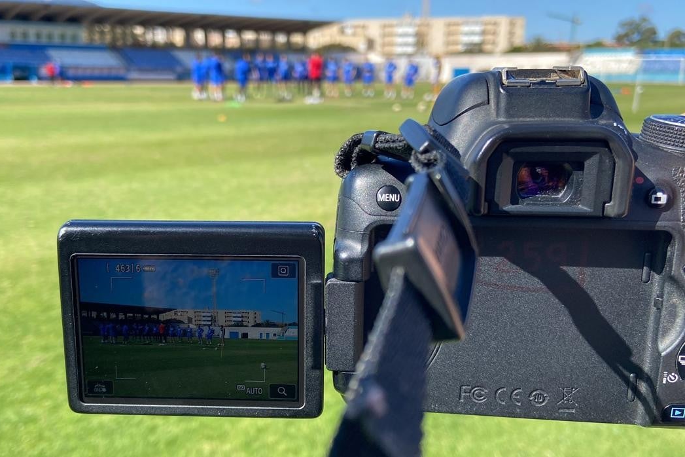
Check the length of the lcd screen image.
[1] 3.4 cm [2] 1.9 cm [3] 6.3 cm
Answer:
[3]
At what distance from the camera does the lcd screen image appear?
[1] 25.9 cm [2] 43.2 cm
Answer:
[1]
